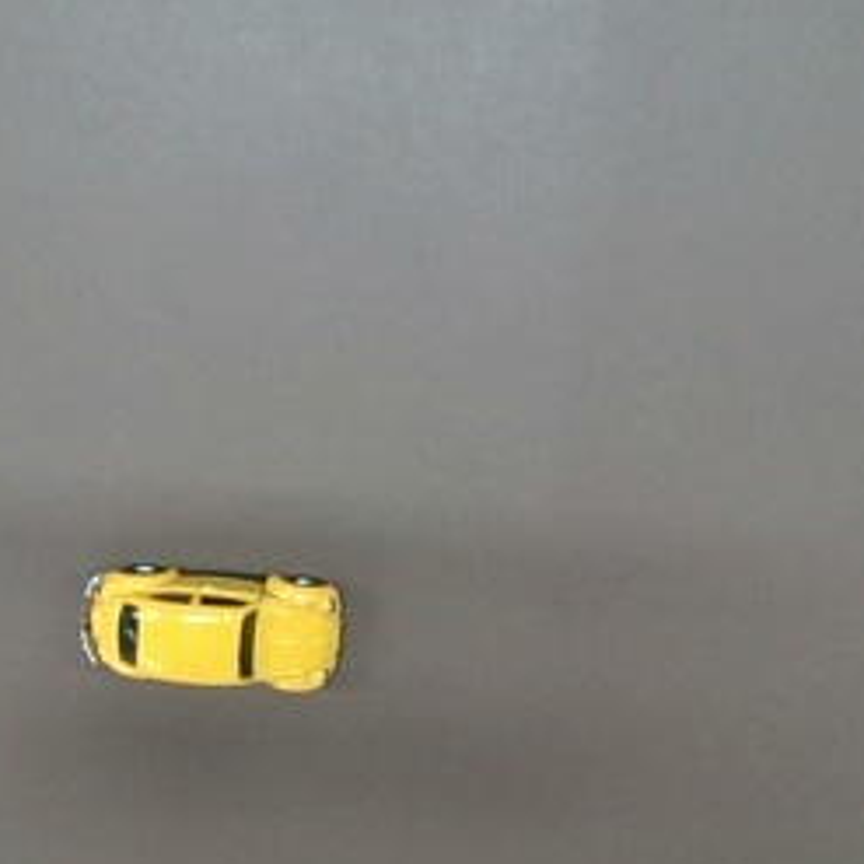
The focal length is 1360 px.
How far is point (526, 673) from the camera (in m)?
0.590
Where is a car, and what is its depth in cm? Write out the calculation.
Position in the image: (166, 624)
Edges: (82, 617), (340, 636)
Size in pixels = sqrt((340 - 82)^2 + (636 - 617)^2) = 259 px
True size ≈ 10.8 cm
Depth = focal length * true size / size in pixels = 1360 * 10.8 / 259 = 56.7 cm
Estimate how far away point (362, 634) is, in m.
0.589
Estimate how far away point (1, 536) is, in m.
0.585
